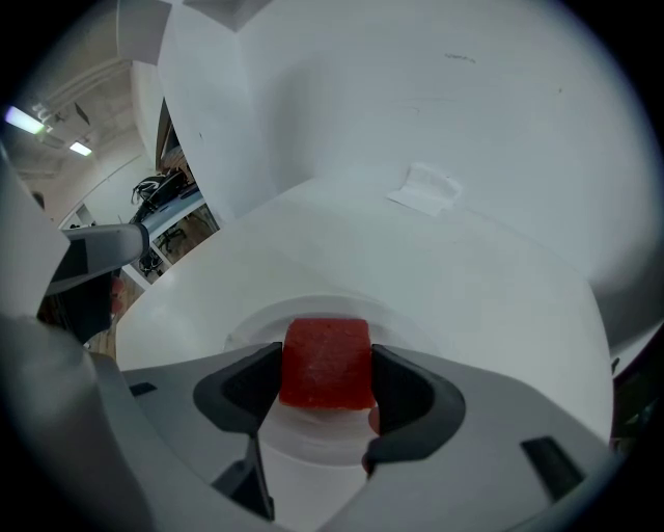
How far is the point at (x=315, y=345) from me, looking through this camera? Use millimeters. Seen from the camera, the point at (x=315, y=345) lies at a depth of 89 mm.
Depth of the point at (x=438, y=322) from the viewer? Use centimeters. The distance between the lens and the point at (x=438, y=322) is 13.4 cm.
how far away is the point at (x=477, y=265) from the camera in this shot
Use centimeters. The point at (x=477, y=265) lies at roughly 17.3 cm from the camera.
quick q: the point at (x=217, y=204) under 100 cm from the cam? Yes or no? Yes.
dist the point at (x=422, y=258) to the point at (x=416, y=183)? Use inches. A straight line from the point at (x=422, y=258) to the point at (x=416, y=183) would be 7.6 in long.
